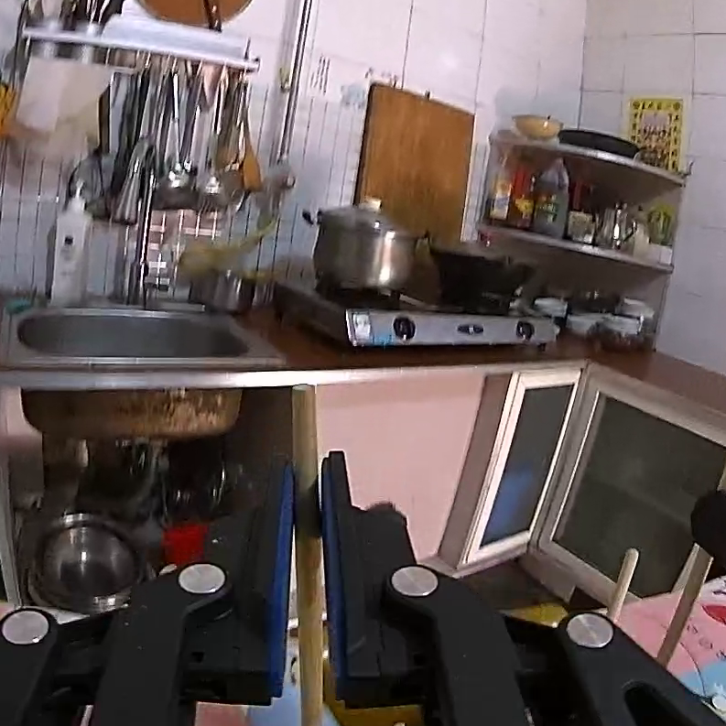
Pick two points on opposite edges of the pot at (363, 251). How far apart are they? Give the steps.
True size ≈ 26.2 cm
Edges: (313, 260), (422, 238)
Size in pixels = √((422 - 313)² + (260 - 238)²) = 111 px
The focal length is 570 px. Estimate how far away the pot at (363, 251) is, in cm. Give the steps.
Distance = focal length × true size / size in pixels = 570 × 26.2 / 111 = 134.5 cm
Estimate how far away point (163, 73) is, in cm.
123.6
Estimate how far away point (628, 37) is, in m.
1.803
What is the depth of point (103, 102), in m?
1.175
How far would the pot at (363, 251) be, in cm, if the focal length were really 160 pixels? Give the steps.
Distance = focal length × true size / size in pixels = 160 × 26.2 / 111 = 37.8 cm
